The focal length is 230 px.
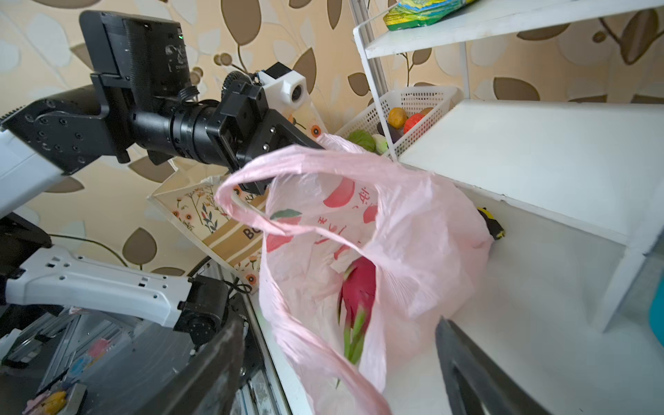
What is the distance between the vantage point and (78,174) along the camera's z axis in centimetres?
51.1

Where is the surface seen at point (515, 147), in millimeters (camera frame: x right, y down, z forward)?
(237, -69, 316)

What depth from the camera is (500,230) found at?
38.8 centimetres

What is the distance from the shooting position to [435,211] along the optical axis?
0.609ft

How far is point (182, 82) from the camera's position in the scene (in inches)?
9.10

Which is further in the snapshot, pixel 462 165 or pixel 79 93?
pixel 462 165

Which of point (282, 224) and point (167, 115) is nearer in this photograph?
point (282, 224)

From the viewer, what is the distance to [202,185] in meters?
0.411

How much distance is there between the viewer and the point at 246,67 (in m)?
0.616

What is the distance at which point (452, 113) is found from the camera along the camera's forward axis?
439 mm

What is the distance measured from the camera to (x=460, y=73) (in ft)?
2.022

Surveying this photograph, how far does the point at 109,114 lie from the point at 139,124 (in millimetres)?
22

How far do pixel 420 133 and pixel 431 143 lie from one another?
0.675 feet

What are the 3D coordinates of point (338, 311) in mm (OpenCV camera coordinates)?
(-3, 160, 361)

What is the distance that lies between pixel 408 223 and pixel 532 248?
326 millimetres

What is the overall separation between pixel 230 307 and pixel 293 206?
0.422 m

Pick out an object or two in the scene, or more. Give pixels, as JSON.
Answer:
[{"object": "magenta dragon fruit", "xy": [359, 287]}]

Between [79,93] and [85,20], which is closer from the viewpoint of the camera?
[85,20]
